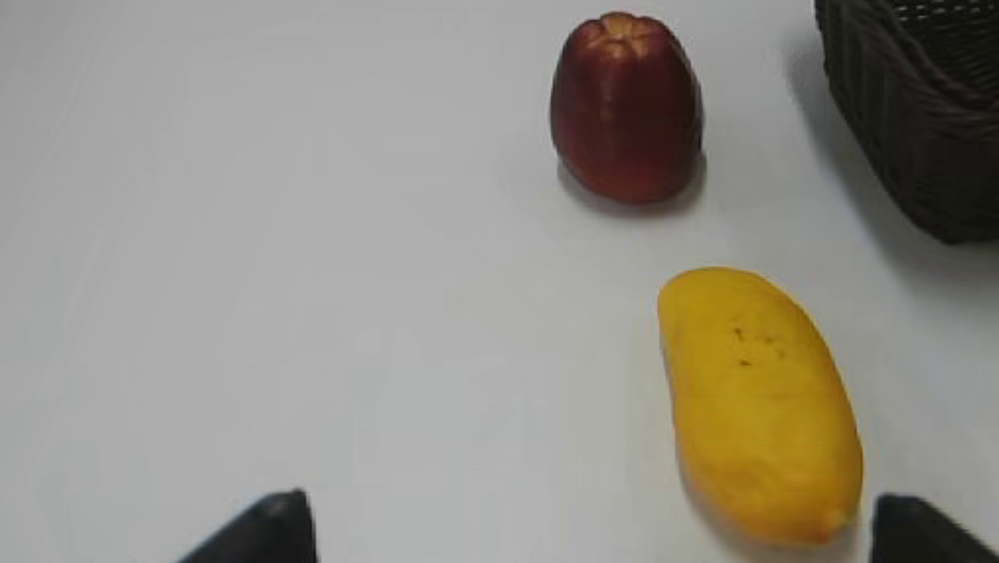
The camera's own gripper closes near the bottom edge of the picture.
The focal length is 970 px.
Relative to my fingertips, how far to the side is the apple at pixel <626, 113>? I'd say 2.2cm to the right.
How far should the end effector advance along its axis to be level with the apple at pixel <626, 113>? Around 34.7cm to go.
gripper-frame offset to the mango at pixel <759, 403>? Shift 6.3cm to the right, 8.3cm down and 20.3cm forward.
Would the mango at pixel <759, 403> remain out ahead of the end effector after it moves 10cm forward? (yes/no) yes
